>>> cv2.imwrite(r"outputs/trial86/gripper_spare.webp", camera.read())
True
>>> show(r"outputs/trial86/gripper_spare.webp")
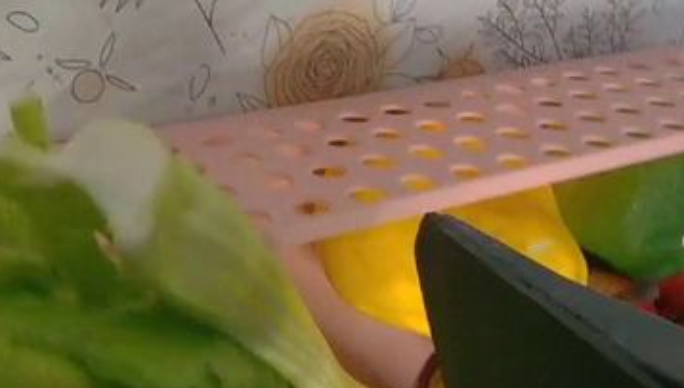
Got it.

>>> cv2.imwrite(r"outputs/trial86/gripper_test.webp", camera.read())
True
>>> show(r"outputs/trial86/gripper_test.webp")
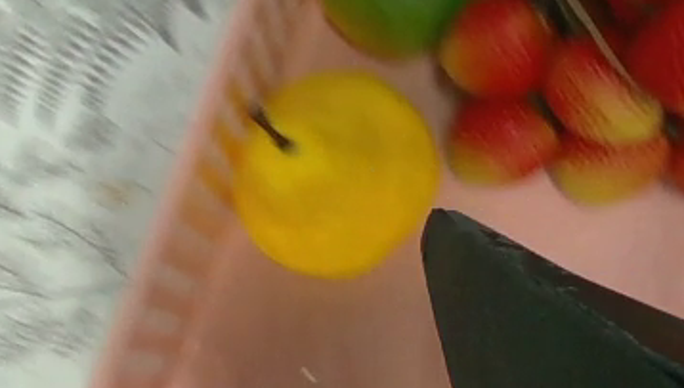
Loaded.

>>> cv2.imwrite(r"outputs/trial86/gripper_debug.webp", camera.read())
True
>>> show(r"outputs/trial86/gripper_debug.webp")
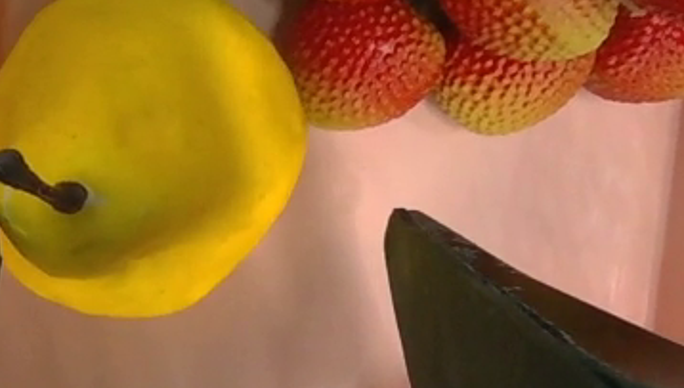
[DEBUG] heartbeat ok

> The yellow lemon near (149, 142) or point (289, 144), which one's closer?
yellow lemon near (149, 142)
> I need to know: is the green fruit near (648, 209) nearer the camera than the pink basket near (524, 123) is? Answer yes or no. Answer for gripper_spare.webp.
no
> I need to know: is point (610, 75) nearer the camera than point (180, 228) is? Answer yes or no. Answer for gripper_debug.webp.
no
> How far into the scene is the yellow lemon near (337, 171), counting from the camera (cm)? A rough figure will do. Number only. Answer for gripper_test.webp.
26
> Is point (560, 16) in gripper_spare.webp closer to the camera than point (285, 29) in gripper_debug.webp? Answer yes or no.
no
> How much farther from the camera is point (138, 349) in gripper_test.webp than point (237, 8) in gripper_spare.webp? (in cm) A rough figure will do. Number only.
4
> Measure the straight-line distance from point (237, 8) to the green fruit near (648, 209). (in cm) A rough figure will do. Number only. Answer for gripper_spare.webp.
15
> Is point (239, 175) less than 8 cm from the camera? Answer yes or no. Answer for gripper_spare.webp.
no
